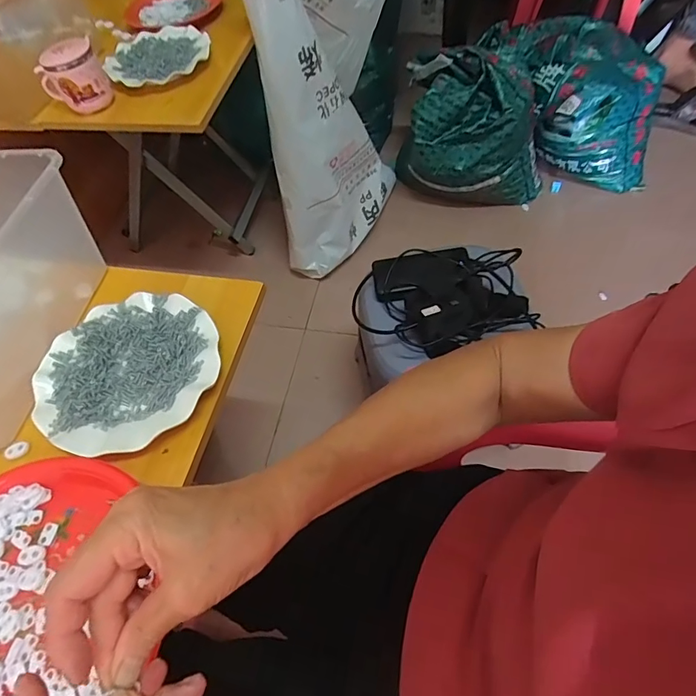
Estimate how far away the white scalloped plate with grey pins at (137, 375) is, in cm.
48.2
